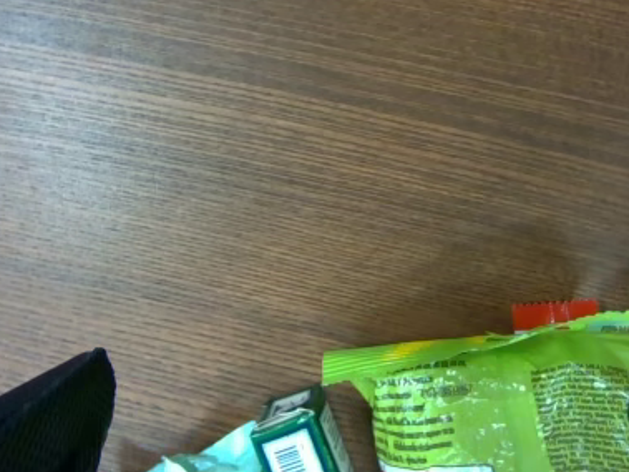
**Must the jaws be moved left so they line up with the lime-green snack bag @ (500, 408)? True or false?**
False

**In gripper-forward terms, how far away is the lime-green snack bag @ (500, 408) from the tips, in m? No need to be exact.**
0.06 meters

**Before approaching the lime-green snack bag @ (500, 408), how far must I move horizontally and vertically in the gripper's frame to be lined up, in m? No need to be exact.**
Right: 0.04 meters, down: 0.08 meters

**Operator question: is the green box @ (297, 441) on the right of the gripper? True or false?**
False

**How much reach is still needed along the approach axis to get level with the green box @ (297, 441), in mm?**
67 millimeters

